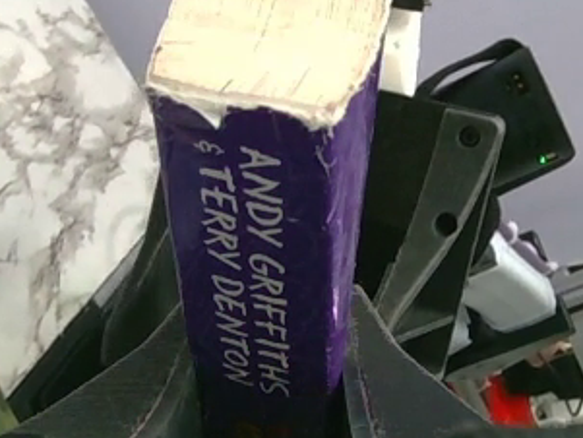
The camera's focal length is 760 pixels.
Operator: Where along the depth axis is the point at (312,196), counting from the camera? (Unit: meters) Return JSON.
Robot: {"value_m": 0.080}
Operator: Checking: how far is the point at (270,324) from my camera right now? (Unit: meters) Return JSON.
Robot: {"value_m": 0.094}
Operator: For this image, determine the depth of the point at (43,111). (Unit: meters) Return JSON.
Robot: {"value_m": 0.588}
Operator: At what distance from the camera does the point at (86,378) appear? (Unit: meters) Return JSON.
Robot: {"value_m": 0.504}
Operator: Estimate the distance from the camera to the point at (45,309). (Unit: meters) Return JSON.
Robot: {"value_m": 0.505}
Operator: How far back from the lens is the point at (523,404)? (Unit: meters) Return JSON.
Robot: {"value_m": 1.444}
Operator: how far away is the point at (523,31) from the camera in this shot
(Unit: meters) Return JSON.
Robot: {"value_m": 0.693}
